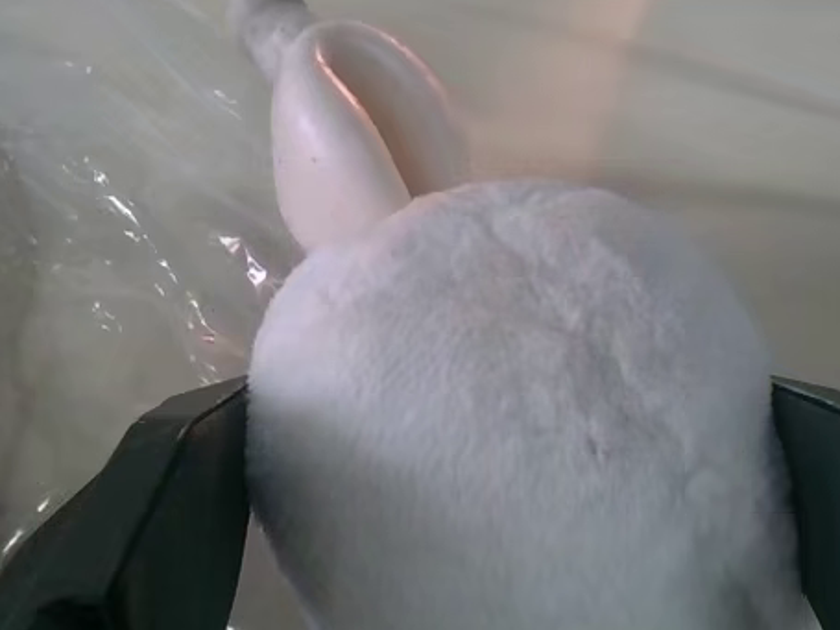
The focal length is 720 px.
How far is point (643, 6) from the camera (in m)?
0.251
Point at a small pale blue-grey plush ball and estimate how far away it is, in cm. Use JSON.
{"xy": [517, 479], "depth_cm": 7.4}
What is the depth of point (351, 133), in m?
0.097
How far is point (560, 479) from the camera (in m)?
0.074
